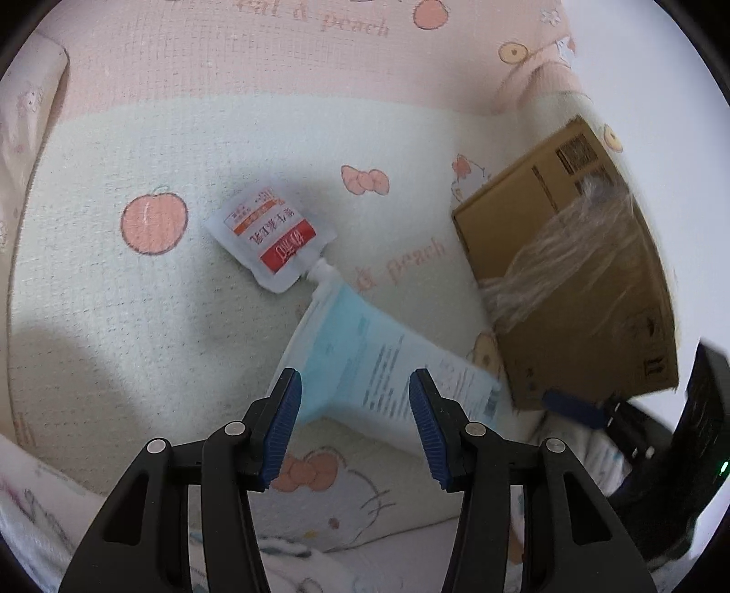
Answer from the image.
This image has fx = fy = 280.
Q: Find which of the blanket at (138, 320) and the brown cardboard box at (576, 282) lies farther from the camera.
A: Probably the brown cardboard box.
